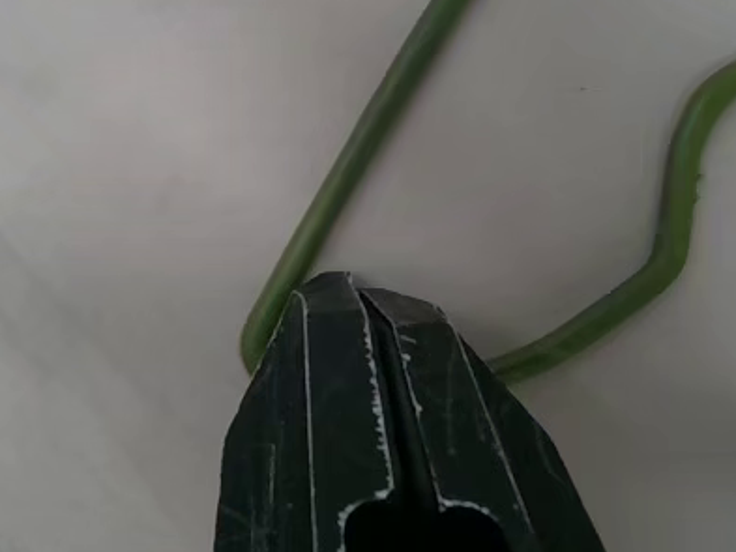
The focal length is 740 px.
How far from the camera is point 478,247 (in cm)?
10.8

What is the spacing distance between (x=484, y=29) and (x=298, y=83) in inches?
1.07

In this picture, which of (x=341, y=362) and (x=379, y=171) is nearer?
(x=341, y=362)

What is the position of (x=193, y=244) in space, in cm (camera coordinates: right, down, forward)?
(-2.6, -0.5, 10.9)

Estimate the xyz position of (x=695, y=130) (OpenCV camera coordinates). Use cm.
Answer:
(4.5, -2.0, 10.5)

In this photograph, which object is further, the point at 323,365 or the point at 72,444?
the point at 72,444

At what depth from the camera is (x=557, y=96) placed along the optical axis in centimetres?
10.6

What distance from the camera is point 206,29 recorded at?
0.349 feet

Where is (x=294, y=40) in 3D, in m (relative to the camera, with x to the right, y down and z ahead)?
(-0.011, -0.034, 0.106)

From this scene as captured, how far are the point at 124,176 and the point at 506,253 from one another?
2.26 inches

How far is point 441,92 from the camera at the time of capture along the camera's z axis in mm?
106

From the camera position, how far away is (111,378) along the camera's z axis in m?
0.11

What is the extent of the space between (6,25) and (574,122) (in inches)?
3.36

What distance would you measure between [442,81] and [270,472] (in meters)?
0.07

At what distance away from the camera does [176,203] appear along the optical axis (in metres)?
0.11

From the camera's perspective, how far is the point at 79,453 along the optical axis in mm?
114

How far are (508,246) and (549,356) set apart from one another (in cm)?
1.7

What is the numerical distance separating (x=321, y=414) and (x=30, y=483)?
0.07 meters

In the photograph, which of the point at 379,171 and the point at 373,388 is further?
the point at 379,171

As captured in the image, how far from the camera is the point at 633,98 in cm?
10.6

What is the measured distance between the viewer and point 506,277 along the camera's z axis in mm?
108
